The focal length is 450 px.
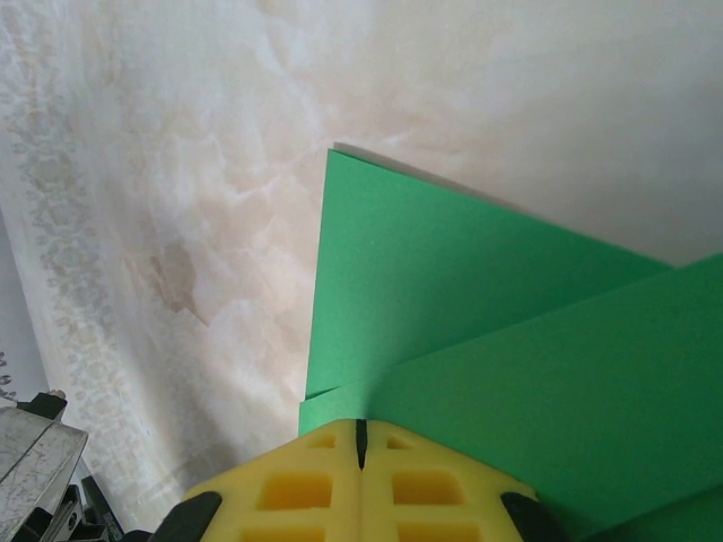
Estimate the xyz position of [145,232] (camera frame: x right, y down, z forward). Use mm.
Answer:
(-83, -17, 169)

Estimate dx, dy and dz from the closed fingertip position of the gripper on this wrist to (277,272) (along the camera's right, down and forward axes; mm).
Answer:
(-21, -36, 14)

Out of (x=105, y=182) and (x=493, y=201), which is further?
(x=105, y=182)

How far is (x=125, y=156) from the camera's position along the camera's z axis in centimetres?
16.6

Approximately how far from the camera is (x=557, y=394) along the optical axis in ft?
0.197

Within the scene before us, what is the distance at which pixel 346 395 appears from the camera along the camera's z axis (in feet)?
0.312

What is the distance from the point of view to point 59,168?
0.824ft

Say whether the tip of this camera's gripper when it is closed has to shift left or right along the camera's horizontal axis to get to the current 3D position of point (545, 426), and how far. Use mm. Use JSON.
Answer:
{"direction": "right", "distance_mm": 25}

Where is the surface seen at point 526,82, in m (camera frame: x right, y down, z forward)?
(0.021, -0.024, 0.055)

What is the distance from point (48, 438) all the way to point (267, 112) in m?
0.101

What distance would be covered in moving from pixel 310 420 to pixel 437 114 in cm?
7.7

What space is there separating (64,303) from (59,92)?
189 mm

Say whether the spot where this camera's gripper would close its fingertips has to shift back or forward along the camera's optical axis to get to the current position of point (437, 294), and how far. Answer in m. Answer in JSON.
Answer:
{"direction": "back", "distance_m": 0.022}

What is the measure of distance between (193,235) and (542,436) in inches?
4.47

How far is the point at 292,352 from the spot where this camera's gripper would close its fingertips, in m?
0.030

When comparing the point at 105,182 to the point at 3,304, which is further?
the point at 3,304

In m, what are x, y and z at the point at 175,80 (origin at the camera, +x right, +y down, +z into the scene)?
(-0.052, -0.054, 0.122)

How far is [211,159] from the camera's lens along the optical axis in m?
0.118

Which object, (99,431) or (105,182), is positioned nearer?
(105,182)

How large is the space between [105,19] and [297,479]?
0.533ft

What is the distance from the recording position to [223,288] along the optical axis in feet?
0.430

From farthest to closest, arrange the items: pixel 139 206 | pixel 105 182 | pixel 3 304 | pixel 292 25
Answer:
pixel 3 304
pixel 105 182
pixel 139 206
pixel 292 25

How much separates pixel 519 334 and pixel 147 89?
5.28 inches

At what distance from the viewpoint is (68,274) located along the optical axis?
307 mm

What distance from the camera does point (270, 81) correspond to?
3.62 inches

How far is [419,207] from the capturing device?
0.232 feet

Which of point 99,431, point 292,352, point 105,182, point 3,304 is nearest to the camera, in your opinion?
point 292,352
